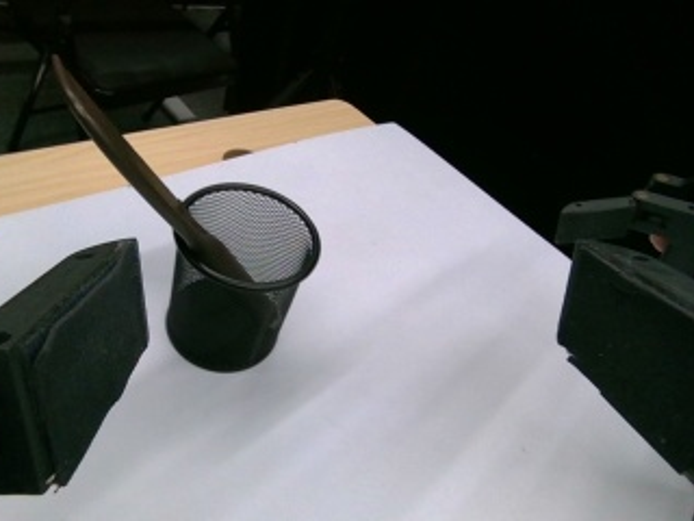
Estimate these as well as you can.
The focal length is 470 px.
the spot at (406, 324) or the spot at (159, 98) farther away	The spot at (159, 98).
farther item, the spot at (319, 454) vs the spot at (345, 363)	The spot at (345, 363).
camera depth of the spot at (482, 443)	35.6 cm.
the spot at (443, 124) range from camera	139.0 cm.
the spot at (129, 209) z-depth	39.6 cm.
measured distance the spot at (406, 324) to the spot at (129, 209)	26.0 cm.
